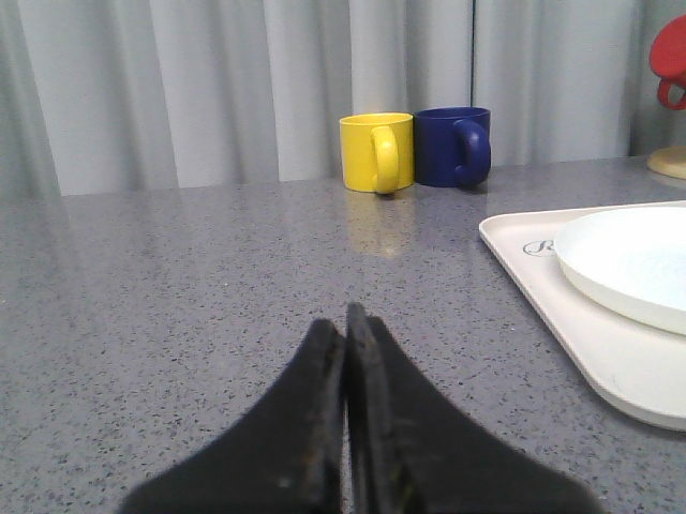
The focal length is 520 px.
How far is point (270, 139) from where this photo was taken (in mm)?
703

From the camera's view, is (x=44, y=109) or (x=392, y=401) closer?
(x=392, y=401)

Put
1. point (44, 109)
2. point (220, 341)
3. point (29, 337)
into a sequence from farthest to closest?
point (44, 109) > point (29, 337) > point (220, 341)

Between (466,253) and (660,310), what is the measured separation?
158 mm

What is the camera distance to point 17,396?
28.3 centimetres

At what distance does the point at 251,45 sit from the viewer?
666mm

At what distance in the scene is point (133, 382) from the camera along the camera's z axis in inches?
11.30

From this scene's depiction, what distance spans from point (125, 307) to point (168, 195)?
32.4 centimetres

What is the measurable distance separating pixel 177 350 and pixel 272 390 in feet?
0.817

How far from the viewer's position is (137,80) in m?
0.672

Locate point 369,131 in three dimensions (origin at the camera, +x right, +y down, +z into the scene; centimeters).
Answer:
(2.8, -11.4, 58.8)

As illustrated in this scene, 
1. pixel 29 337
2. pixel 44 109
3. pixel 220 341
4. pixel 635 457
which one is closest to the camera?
pixel 635 457

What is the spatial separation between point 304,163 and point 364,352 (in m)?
0.612

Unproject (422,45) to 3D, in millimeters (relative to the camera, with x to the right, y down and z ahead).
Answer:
(99, -235, 661)

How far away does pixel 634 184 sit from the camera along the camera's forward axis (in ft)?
1.856

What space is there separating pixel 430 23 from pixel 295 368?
0.627 m

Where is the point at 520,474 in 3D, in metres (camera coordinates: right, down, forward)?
(0.021, 0.028, 0.062)

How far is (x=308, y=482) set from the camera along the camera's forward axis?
0.061 metres

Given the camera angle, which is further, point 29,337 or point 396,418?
point 29,337

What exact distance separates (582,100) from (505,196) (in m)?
0.208

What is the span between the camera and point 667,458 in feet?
0.688

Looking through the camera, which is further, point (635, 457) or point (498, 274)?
point (498, 274)

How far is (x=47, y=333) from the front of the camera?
0.348 meters
